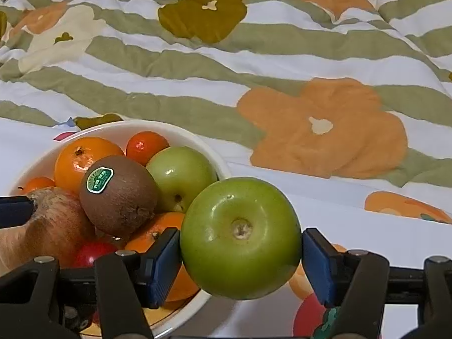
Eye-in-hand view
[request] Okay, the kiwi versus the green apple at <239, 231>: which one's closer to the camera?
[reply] The green apple is nearer the lens.
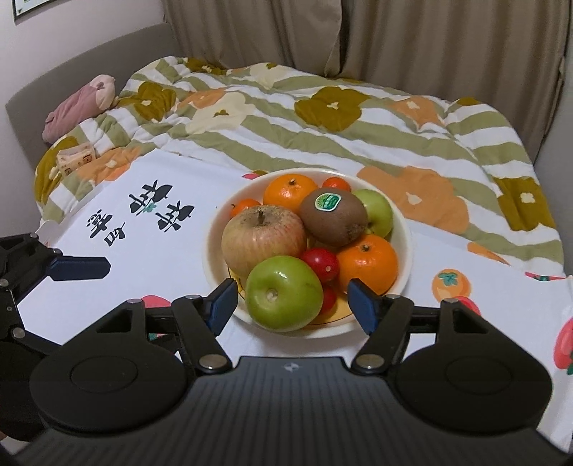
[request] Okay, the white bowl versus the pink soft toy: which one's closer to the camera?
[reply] The white bowl is nearer the lens.
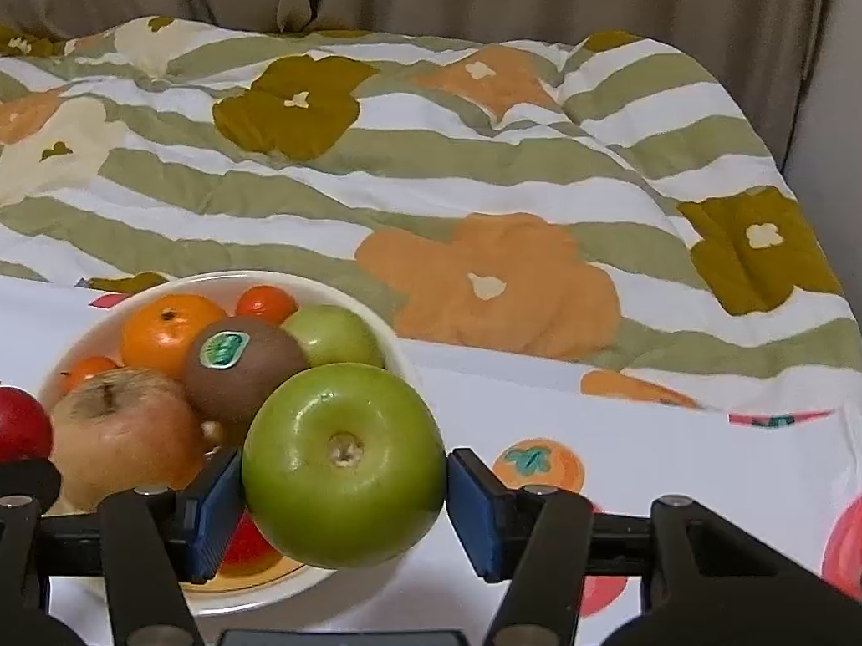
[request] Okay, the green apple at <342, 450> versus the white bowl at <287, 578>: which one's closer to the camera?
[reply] The green apple is nearer the lens.
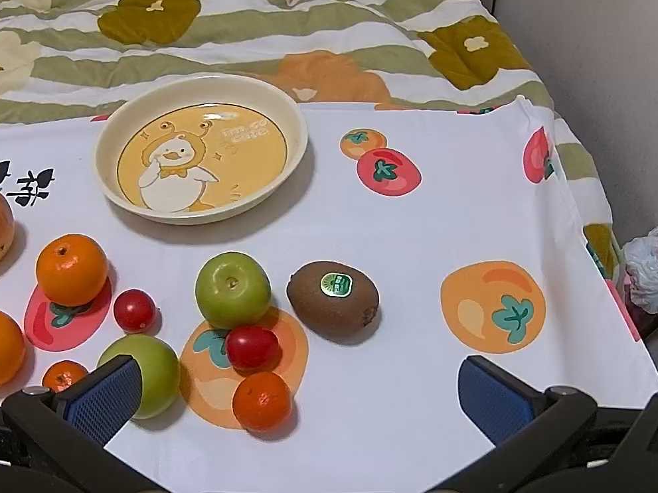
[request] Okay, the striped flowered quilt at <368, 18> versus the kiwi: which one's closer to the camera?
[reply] The kiwi is nearer the lens.
